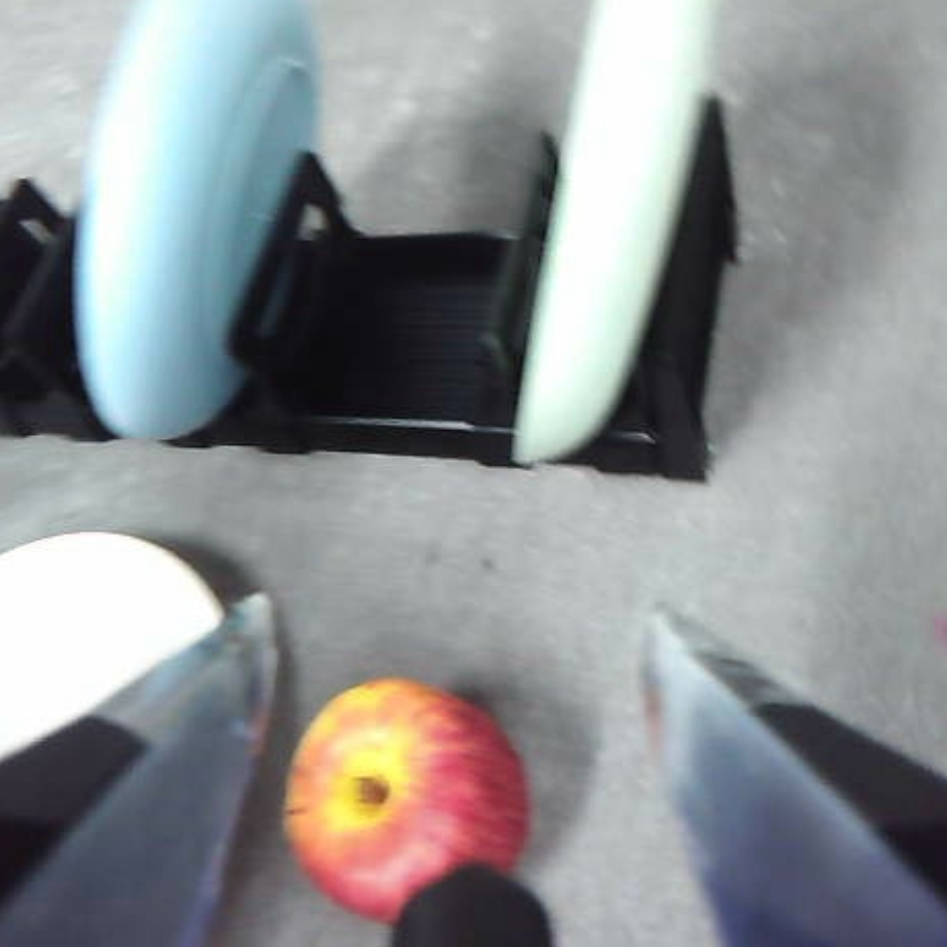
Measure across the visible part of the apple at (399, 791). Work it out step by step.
Actual size ≈ 7.1 cm
Endpoints: (287, 840), (510, 744)
Size in the image = √((510 - 287)² + (840 - 744)²) = 243 px
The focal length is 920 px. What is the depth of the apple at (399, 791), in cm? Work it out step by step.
Distance from the camera = focal length × actual size / size in the image = 920 × 7.1 / 243 = 26.9 cm
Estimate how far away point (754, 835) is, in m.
0.095
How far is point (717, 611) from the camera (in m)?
0.324
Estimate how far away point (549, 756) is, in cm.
31.8
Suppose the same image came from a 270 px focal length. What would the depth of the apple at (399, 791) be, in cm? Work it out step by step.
Distance from the camera = focal length × actual size / size in the image = 270 × 7.1 / 243 = 7.9 cm
